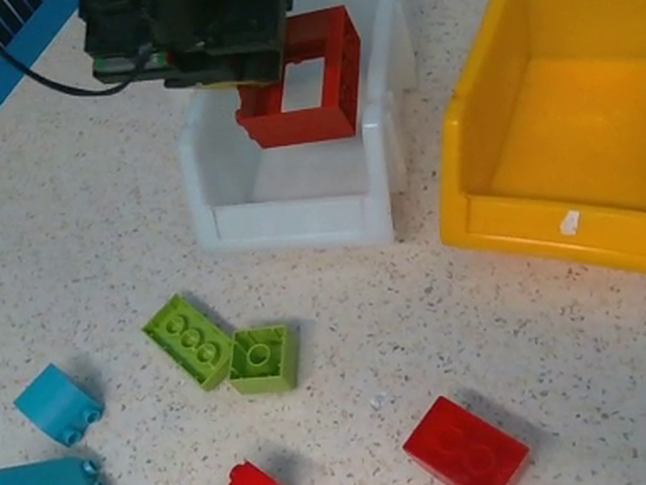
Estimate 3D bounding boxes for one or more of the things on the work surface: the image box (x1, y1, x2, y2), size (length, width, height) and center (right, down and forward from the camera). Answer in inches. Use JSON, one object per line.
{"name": "green toy block", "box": [230, 326, 299, 394], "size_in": [1.3, 1.3, 1.0], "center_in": [-1.2, 2.6, 14.2]}
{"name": "blue toy block", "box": [15, 364, 104, 446], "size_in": [1.3, 1.2, 1.2], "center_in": [-6.0, 3.9, 14.9]}

